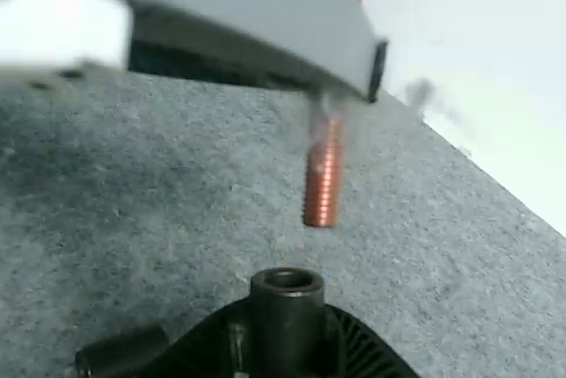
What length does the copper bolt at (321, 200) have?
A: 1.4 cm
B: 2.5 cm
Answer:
B
